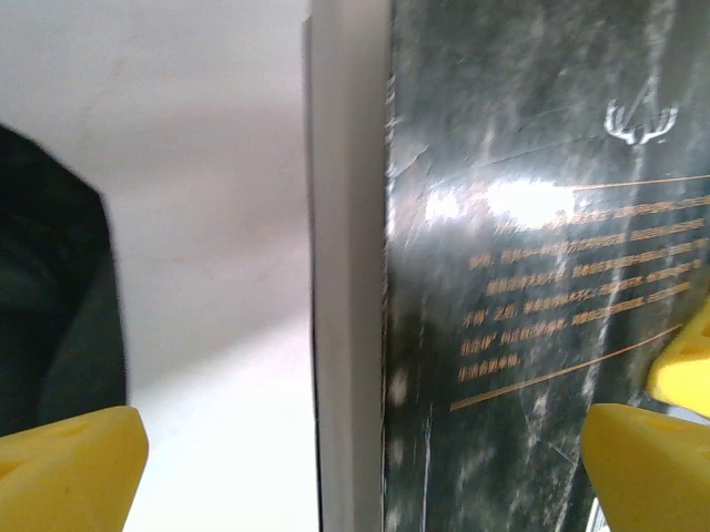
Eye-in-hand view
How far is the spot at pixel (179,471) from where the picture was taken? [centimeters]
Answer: about 27.8 centimeters
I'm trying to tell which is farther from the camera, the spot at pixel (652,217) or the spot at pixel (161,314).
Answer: the spot at pixel (161,314)
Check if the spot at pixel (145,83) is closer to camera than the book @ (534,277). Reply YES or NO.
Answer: NO
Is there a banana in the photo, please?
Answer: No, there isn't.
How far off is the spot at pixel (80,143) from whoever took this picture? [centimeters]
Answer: about 28.0 centimeters
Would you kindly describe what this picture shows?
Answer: A dark, glossy, marbled book-like object with orange writing and a white emblem lies beside a pale surface, with yellow gripper fingers at the lower edges and a black shape on the left.
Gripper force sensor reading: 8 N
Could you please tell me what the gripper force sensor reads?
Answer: The gripper force sensor reads 8 N.
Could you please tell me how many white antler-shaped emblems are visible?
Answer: Just one.
